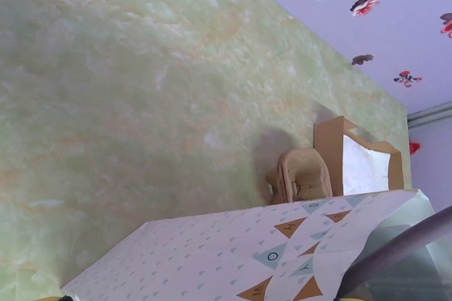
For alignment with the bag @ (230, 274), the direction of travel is right.
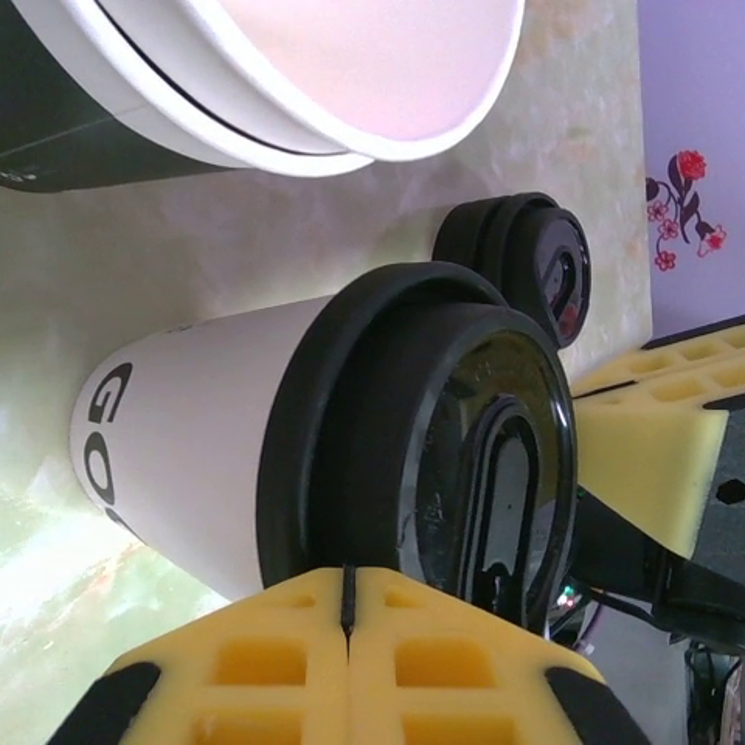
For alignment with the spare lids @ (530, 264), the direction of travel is right.
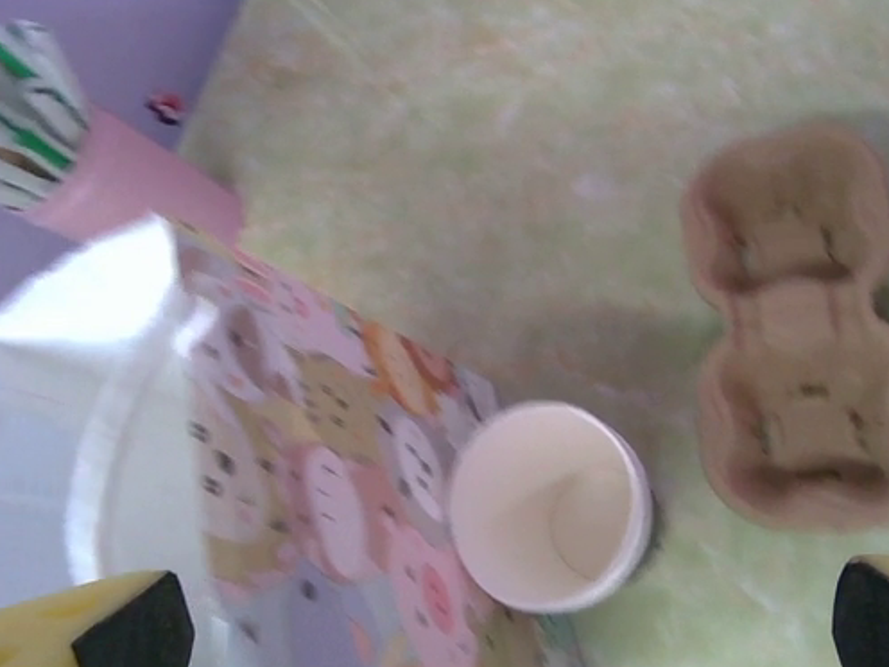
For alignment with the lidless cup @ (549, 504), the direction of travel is right.
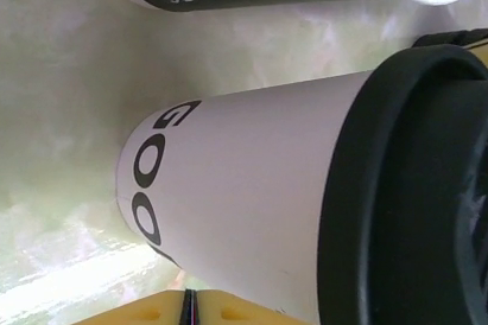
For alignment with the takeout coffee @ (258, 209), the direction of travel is right.
